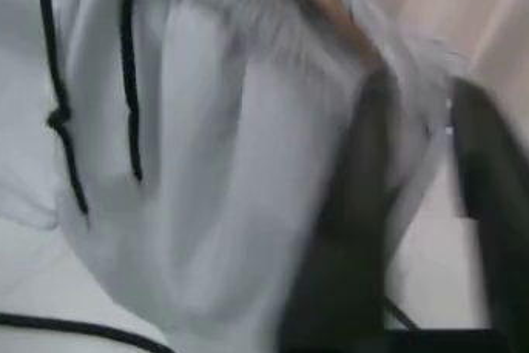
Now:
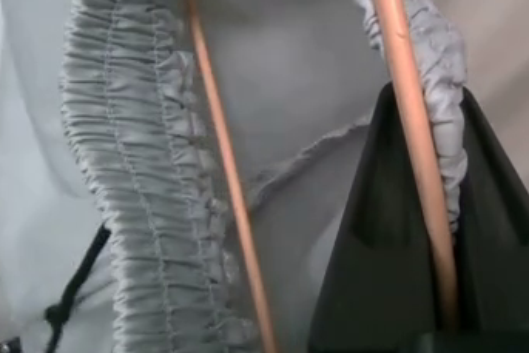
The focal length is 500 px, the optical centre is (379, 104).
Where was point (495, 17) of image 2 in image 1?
out of view
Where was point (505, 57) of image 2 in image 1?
out of view
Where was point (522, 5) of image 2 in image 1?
out of view
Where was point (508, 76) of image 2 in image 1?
[502, 15]
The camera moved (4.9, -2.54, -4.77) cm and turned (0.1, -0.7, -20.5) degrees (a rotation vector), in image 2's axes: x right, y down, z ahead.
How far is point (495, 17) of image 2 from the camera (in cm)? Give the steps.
In image 1: out of view, so can't triangulate
Depth ≈ 134.1 cm
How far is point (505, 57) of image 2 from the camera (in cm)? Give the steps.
In image 1: out of view, so can't triangulate
Depth ≈ 134.5 cm
